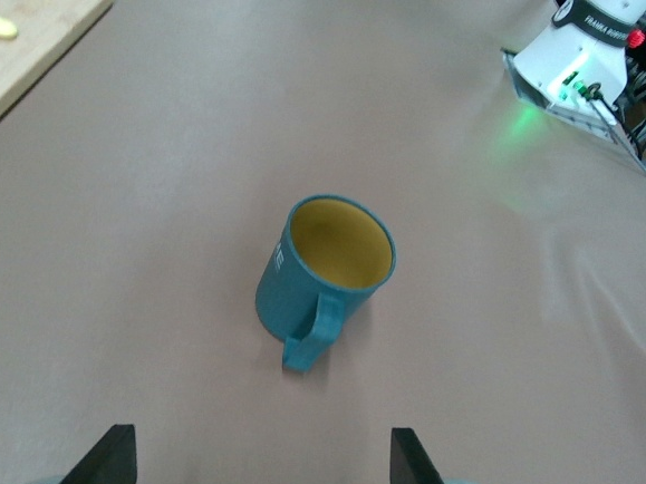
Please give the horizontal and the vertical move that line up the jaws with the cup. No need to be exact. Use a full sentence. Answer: In the wrist camera view, aligning the jaws with the cup takes a move of 3 centimeters right and 5 centimeters up.
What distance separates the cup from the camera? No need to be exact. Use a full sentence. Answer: The range from the camera to the cup is 27 centimeters.
